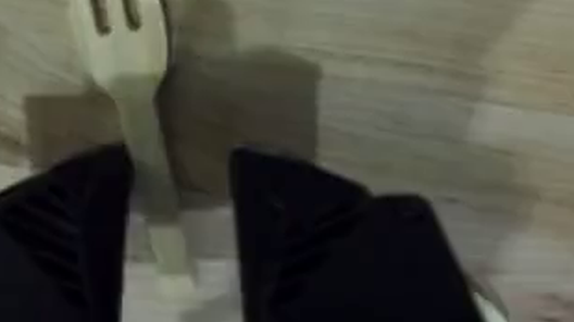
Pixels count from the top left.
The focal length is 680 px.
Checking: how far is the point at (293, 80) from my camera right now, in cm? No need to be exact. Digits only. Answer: 20
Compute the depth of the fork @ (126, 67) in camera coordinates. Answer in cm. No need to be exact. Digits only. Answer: 18
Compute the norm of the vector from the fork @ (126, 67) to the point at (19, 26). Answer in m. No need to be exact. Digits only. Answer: 0.03
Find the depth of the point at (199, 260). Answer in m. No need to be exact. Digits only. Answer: 0.22
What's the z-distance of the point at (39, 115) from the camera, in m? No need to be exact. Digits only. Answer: 0.19
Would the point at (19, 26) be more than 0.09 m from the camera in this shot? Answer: Yes
